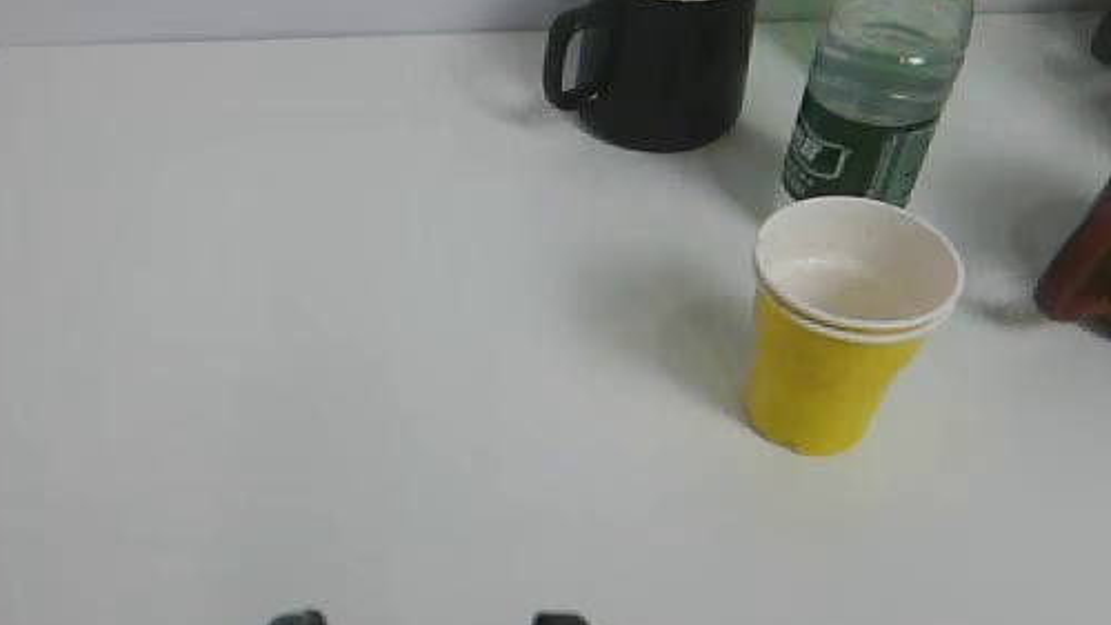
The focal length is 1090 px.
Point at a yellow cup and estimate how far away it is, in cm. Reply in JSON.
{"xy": [847, 325], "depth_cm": 38.3}
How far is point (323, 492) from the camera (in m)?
0.432
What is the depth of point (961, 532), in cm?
40.9
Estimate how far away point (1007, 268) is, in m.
0.511
